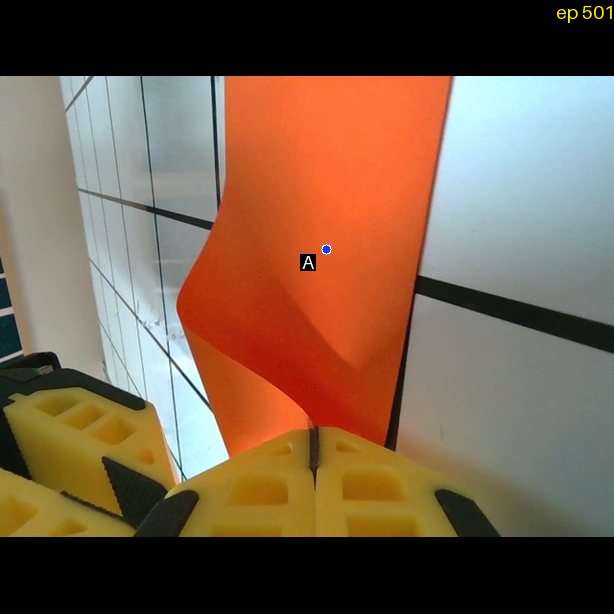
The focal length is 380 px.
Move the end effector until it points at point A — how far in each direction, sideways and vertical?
Right 3 mm / up 42 mm
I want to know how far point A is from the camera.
~99 mm
